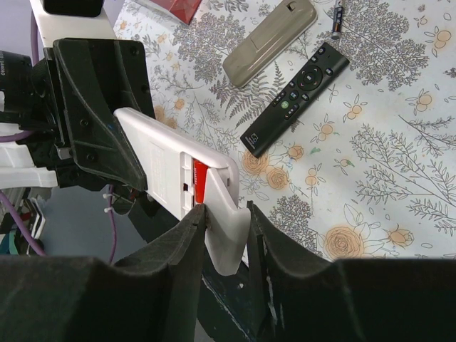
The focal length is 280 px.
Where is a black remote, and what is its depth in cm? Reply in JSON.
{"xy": [325, 65], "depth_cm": 30.8}
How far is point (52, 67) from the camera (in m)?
0.211
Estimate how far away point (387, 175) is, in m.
0.278
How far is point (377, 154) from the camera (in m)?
0.285
